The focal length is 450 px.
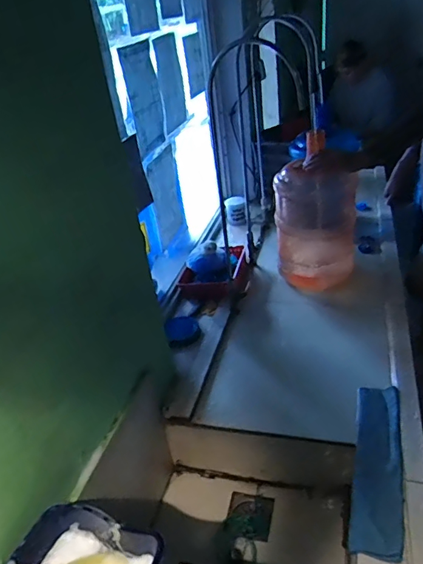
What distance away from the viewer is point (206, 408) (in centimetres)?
112.1

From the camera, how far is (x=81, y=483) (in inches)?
31.82

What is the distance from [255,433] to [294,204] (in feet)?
2.387

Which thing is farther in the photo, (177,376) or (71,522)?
(177,376)

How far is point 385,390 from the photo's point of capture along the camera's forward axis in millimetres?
1092

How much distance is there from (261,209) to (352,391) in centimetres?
105.3

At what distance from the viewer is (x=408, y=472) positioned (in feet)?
2.967

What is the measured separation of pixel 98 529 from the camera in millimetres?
664

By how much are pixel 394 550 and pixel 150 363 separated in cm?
63.4

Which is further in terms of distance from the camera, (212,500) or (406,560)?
(212,500)

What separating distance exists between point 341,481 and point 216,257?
852 mm

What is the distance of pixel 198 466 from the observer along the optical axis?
3.831ft

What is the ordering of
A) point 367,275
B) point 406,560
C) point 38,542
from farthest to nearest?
point 367,275
point 406,560
point 38,542

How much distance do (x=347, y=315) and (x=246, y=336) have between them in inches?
12.84

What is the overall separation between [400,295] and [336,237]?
0.927 feet

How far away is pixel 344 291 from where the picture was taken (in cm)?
144.7

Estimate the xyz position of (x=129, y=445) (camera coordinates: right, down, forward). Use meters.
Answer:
(-0.206, 0.415, 1.139)

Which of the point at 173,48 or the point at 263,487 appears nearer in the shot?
the point at 263,487

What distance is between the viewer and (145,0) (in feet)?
4.251

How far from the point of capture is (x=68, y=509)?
67.5 centimetres

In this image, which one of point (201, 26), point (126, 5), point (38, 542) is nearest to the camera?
point (38, 542)

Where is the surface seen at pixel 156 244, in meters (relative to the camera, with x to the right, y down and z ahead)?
(-0.174, -0.119, 1.436)

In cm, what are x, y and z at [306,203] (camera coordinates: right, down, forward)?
(30.7, -25.3, 143.2)
